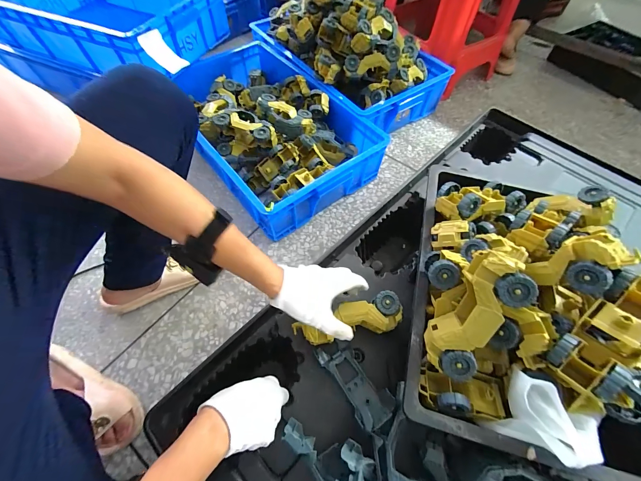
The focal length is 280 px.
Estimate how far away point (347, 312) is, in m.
0.417
